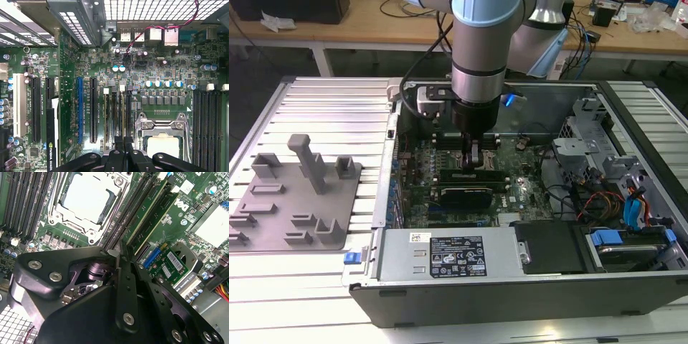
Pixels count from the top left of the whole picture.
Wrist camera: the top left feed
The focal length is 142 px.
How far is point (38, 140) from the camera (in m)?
0.198
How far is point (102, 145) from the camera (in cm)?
20.0
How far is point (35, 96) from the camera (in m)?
0.195
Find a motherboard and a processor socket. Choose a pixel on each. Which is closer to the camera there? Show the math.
Motherboard: pixel (71, 54), depth ≈ 15.7 cm
Processor socket: pixel (163, 143), depth ≈ 19.3 cm
Compare the depths: 15.7 < 19.3
Closer to the camera: motherboard
